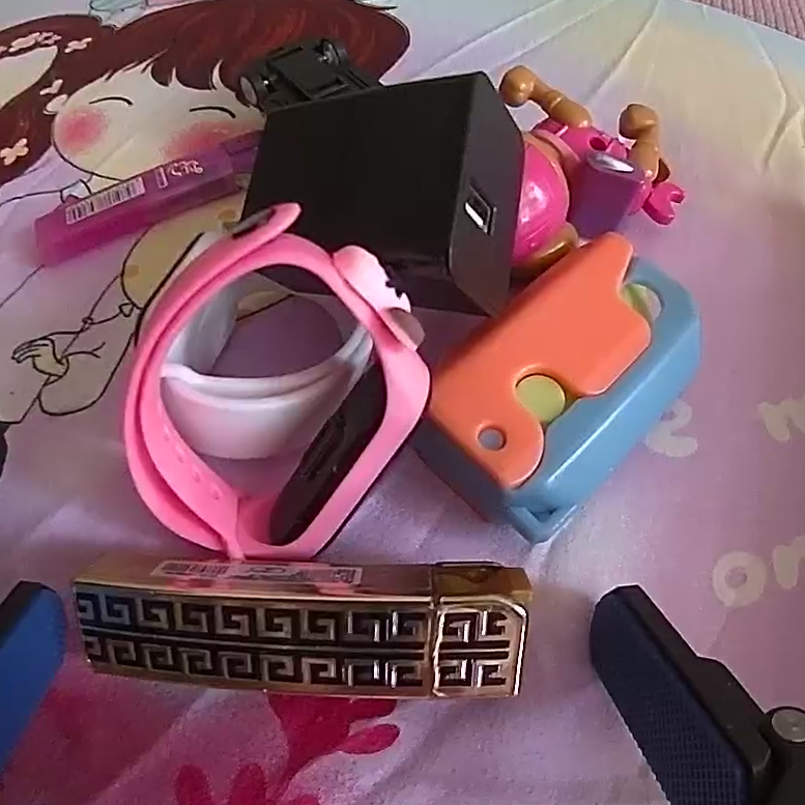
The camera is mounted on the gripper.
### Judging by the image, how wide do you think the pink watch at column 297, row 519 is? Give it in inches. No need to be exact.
Approximately 2 in

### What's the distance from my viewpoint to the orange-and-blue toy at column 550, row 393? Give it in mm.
Approximately 120 mm

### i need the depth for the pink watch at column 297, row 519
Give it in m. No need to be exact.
Approximately 0.12 m

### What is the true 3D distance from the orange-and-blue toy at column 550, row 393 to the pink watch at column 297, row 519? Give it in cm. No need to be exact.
Approximately 5 cm

